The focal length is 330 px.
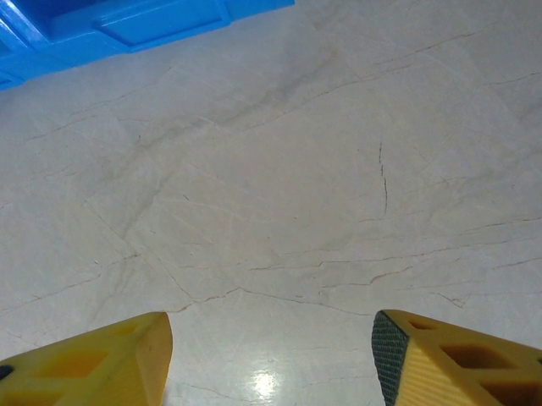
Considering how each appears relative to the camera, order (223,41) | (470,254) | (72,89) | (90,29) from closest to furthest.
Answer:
(90,29)
(470,254)
(223,41)
(72,89)

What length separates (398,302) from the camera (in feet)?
0.715

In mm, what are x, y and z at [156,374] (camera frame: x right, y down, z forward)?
(-27, 42, 82)

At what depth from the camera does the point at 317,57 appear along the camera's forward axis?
218mm

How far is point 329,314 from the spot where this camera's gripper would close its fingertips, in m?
0.146

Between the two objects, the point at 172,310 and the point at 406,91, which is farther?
the point at 172,310

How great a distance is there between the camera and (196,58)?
0.233m

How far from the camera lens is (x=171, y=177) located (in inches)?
9.51

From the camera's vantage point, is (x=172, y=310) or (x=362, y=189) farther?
(x=172, y=310)

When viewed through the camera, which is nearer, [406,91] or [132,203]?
[406,91]

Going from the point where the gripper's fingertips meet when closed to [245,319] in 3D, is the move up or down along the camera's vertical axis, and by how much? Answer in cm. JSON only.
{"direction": "down", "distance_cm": 4.7}

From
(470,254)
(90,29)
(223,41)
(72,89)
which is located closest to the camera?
(90,29)

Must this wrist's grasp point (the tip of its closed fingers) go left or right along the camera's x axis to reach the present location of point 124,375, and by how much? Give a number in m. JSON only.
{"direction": "left", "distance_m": 0.029}

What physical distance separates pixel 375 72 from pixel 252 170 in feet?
0.335

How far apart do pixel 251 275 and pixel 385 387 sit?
15.4 cm

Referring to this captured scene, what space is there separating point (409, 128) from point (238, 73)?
0.119m

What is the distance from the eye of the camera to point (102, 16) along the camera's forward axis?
18.5 cm

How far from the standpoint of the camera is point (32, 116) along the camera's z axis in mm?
260

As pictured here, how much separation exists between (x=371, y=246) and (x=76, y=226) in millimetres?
221

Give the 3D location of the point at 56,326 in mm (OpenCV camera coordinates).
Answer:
(-171, 99, 267)

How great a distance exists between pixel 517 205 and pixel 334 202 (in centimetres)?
11.1

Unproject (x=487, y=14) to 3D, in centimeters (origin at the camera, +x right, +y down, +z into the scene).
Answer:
(13.3, -11.4, 19.9)

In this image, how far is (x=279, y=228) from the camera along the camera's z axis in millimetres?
229

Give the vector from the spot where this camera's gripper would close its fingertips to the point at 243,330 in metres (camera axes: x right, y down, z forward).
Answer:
(-0.018, 0.056, 0.146)

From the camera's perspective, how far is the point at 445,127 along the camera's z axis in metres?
0.207

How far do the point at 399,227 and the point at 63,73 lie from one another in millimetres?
271

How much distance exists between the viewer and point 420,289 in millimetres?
215
